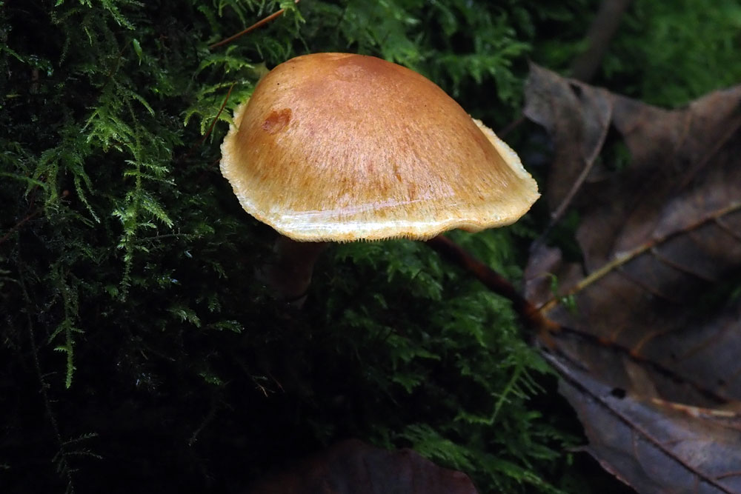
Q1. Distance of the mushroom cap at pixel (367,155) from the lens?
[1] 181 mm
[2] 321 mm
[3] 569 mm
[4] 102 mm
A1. 4

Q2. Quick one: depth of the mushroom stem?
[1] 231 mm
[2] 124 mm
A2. 2

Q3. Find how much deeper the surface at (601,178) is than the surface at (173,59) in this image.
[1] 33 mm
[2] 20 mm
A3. 1

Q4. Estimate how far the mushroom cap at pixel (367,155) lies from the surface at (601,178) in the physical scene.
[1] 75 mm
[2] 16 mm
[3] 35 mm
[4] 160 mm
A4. 1

